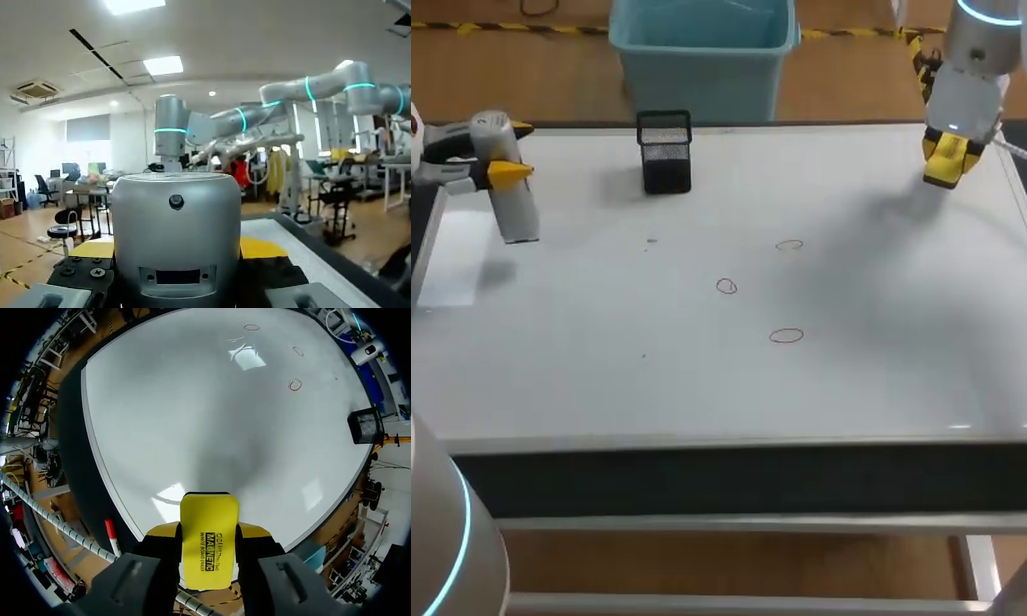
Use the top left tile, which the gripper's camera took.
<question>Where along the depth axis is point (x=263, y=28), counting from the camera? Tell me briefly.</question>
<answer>From the viewpoint of this photo, point (x=263, y=28) is 2.38 meters away.</answer>
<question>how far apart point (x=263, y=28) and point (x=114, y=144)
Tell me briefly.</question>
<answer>Straight-line distance, point (x=263, y=28) to point (x=114, y=144): 4.29 meters.</answer>
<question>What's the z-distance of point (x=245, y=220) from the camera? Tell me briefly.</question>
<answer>The range from the camera to point (x=245, y=220) is 0.83 meters.</answer>
